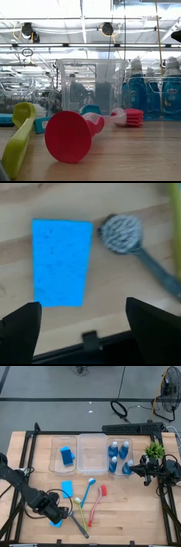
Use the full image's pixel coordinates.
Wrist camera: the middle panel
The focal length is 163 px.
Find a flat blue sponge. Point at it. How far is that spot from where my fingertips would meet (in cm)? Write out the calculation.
Where the fingertips would meet: at (82, 303), depth: about 11.0 cm
Flat blue sponge: at (62, 260), depth: about 18.7 cm
Forward = object depth - fingertip depth = 18.7 - 11.0 = 7.7 cm
Right of the fingertips: about -1.6 cm
Down from the fingertips: about -3.6 cm
Total distance = sqrt(forward^2 + right^2 + down^2) = sqrt(7.7^2 + (-1.6)^2 + (-3.6)^2) = 8.6 cm
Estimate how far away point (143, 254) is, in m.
0.19
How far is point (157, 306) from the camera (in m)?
0.25
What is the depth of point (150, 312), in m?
0.08
